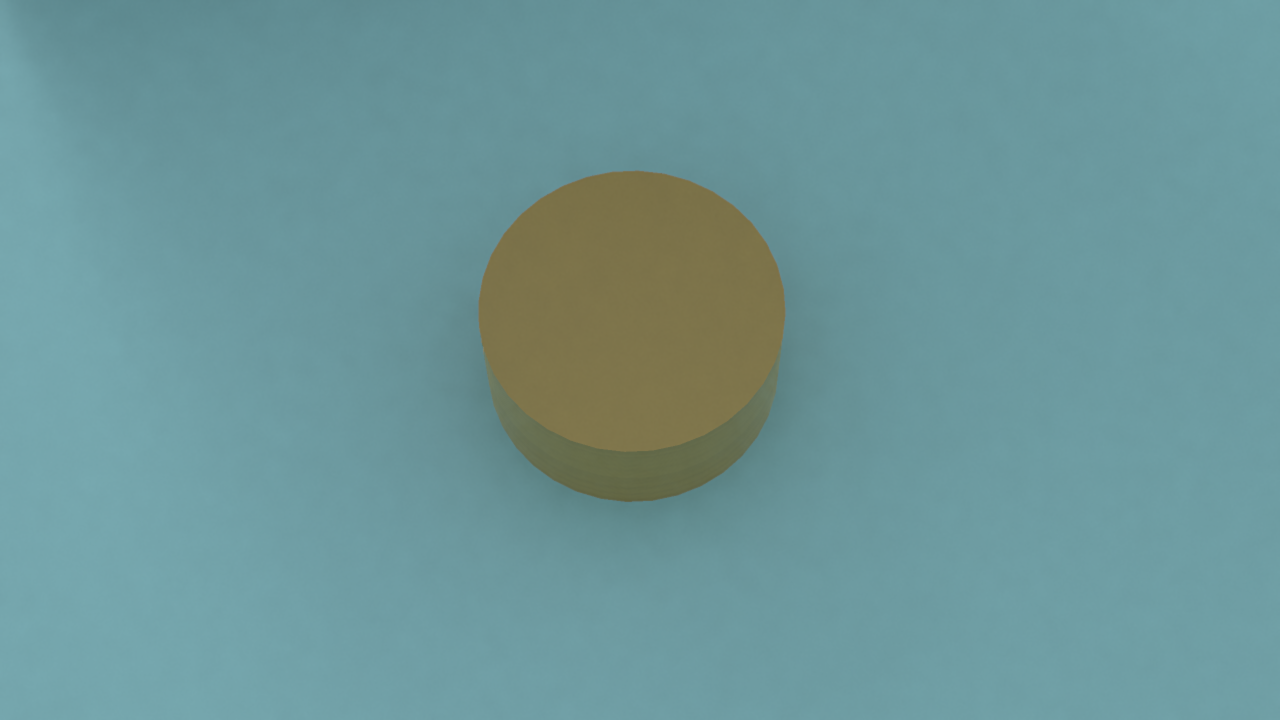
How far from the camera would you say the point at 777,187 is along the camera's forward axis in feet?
1.166

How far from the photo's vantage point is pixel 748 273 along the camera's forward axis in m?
0.327

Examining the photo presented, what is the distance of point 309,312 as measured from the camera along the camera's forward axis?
348 mm

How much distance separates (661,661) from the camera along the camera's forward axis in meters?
0.327

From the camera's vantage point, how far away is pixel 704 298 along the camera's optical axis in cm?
32.5

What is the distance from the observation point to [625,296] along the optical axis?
0.325 m

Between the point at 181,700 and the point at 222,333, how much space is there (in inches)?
2.21

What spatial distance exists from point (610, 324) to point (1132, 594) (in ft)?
0.276

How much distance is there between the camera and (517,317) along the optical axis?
1.064ft

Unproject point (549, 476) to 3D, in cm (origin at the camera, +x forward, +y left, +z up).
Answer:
(33.7, 1.3, -1.7)

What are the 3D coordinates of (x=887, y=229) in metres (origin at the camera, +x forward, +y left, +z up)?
(0.352, -0.038, 0.020)

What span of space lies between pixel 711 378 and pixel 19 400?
10.4 centimetres

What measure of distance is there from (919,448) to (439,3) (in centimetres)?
10.5

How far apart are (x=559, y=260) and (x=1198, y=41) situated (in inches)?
4.42

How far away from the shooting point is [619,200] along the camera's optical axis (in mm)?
331

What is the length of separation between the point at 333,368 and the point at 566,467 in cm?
4.1

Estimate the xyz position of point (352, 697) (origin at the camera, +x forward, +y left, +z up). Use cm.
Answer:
(32.5, 4.0, -4.7)

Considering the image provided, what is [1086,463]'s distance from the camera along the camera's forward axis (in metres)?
0.338
